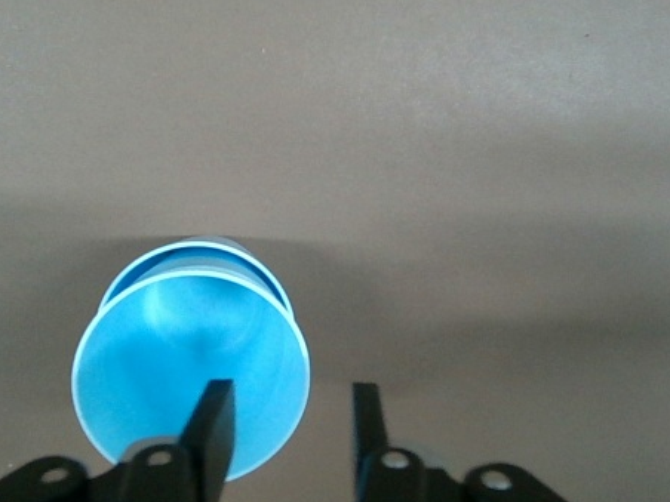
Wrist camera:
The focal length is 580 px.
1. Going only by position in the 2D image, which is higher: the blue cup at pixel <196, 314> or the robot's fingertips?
the blue cup at pixel <196, 314>
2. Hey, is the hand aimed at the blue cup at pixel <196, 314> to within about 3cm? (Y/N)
N
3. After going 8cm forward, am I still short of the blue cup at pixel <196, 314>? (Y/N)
Y
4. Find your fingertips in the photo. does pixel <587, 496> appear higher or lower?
lower
